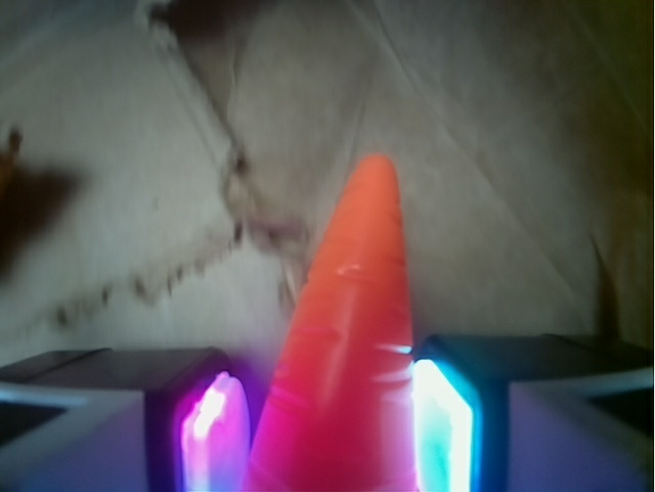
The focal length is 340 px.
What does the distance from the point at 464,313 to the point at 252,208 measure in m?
0.049

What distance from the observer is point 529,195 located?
7.3 cm

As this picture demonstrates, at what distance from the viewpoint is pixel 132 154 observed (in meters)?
0.074

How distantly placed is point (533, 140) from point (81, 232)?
101 mm

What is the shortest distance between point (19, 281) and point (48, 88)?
4.7 cm

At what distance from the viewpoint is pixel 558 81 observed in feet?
0.224

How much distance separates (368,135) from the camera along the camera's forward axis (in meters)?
0.076

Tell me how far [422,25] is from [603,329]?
7.9cm

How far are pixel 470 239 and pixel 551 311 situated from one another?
0.023 meters

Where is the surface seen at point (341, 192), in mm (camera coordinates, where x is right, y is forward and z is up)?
(6, 73, 13)

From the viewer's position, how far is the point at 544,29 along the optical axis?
6.7 centimetres

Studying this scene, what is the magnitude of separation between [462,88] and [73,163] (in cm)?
9.0

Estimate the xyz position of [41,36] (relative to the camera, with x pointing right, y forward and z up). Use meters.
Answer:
(-0.071, 0.079, 0.056)

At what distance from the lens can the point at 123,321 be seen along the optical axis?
0.067 m

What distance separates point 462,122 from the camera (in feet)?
0.250

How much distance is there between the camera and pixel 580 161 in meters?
0.069

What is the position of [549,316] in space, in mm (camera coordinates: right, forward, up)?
(51, 70, -14)

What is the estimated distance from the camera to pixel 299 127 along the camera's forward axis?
7.3 centimetres
